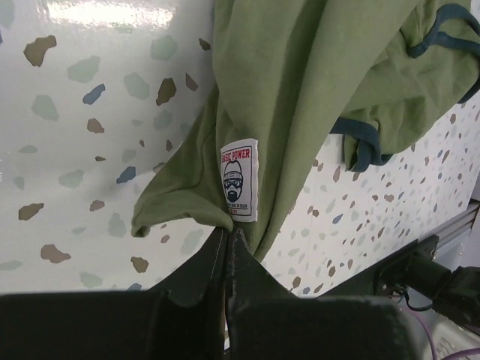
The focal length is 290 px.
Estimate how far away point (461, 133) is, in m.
0.503
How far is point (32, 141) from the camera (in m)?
0.171
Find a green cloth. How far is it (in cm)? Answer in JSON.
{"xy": [301, 64], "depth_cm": 17.1}
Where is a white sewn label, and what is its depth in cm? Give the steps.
Pixel: (238, 168)
Edges: (239, 140), (239, 221)
Apparent span = 221 − 140 = 81 px
True span ≈ 3.9 cm
Distance = focal length × true span ÷ apparent span = 290 × 3.9 ÷ 81 = 14.0 cm
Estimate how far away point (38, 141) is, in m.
0.172
